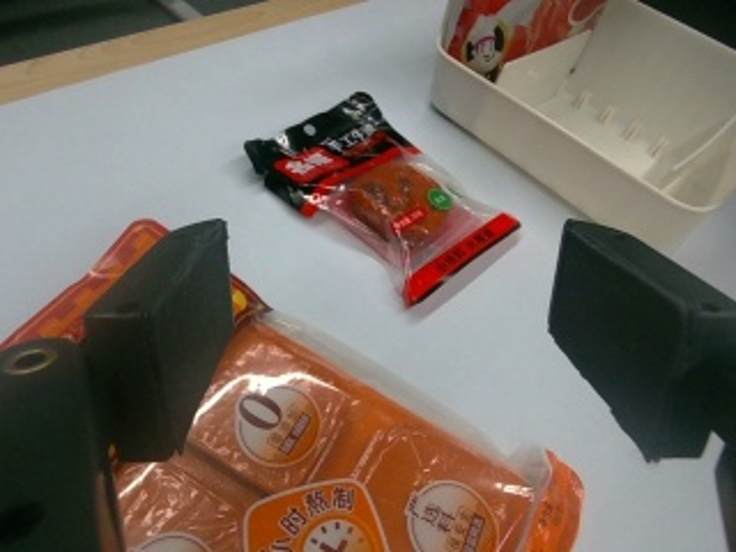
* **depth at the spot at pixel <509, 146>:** 0.367 m
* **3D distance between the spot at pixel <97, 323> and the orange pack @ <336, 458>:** 0.150 m
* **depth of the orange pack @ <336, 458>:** 0.204 m
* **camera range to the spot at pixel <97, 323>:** 0.072 m
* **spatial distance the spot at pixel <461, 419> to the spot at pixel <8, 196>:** 0.277 m
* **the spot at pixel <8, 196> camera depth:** 0.279 m
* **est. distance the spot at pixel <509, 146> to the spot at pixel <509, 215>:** 0.062 m
